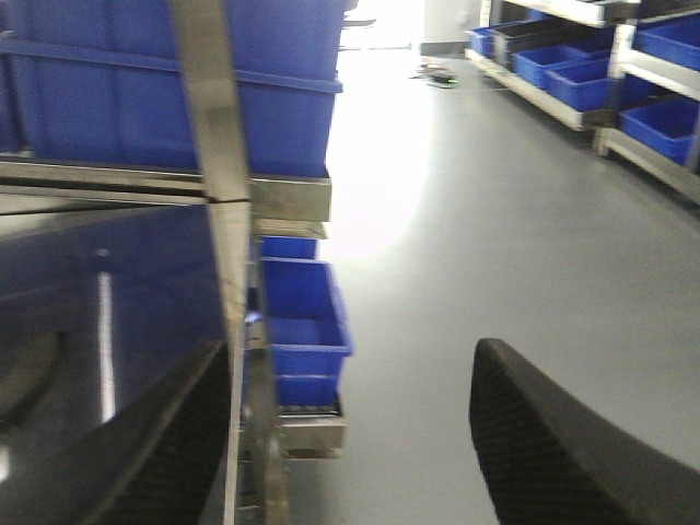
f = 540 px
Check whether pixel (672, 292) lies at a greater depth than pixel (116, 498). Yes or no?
yes
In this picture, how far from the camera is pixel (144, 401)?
0.09 metres
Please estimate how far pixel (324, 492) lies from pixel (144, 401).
1.39 metres
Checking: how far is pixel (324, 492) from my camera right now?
1.35 metres
